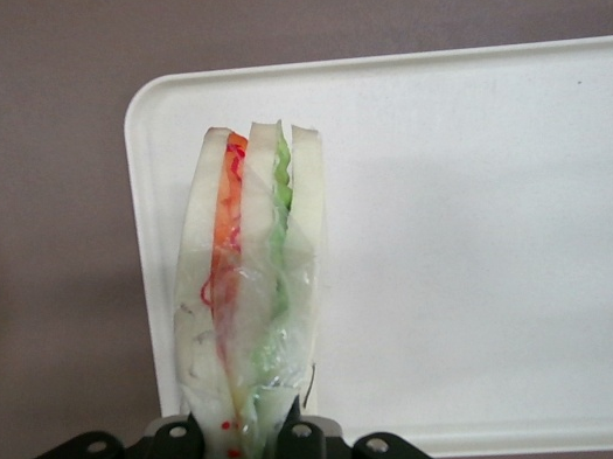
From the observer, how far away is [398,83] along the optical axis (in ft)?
0.950

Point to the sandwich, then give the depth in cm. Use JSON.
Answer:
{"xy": [251, 304], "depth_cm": 13.4}

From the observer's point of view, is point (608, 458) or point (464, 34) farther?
point (608, 458)

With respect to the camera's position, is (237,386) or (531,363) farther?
(531,363)

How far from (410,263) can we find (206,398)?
0.207m

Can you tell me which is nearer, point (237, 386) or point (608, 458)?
point (237, 386)

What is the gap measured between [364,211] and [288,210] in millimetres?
150

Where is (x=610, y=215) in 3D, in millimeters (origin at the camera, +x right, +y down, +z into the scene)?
(196, -9, 300)

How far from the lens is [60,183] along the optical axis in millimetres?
299

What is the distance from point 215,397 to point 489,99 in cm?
25.3

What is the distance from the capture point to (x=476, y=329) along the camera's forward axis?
310mm

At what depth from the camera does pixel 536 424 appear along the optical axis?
0.318 m

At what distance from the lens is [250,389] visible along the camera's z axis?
0.402 ft

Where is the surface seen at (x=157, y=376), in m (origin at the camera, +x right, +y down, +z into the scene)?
(-0.107, 0.106, 0.315)

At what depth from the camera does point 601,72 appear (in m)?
0.289

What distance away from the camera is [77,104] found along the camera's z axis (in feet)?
0.961

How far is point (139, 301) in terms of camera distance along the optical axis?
310mm

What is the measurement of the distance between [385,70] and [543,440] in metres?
0.278
